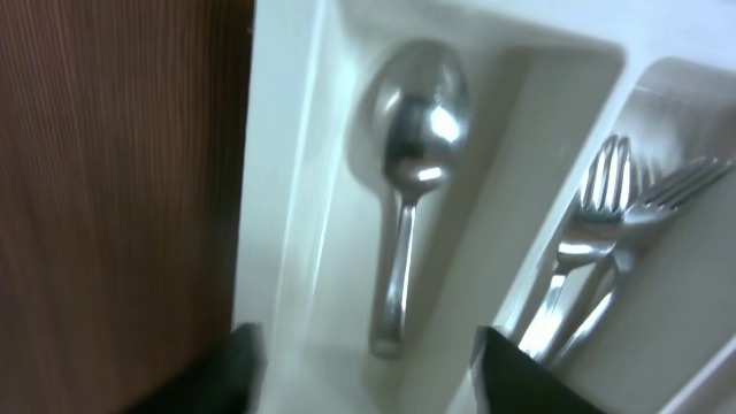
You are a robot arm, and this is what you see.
If this photo were printed on thin paper and held up to a light, would the metal fork at 652,211 look to the right or left of the shiny metal spoon at 422,101 when seen from the back? Answer: left
In which direction, leftward or rightward from the camera, would a sideways sweep of the shiny metal spoon at 422,101 bring it into contact with the metal fork at 652,211? Answer: rightward
